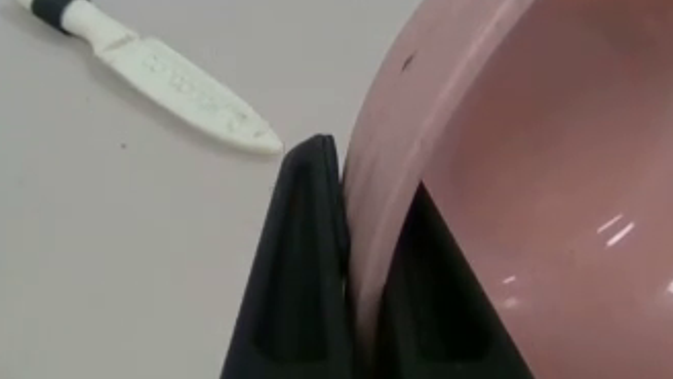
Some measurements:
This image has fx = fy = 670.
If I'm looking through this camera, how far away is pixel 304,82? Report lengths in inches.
12.9 inches or so.
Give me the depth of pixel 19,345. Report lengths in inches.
Approximately 9.4 inches.
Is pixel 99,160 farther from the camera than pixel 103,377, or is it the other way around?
Pixel 99,160, I'd say.
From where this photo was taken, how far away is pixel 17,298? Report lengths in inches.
I'd estimate 9.9 inches.
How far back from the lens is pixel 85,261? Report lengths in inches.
Estimated at 10.3 inches.
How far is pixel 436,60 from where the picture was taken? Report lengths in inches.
I'd estimate 3.5 inches.
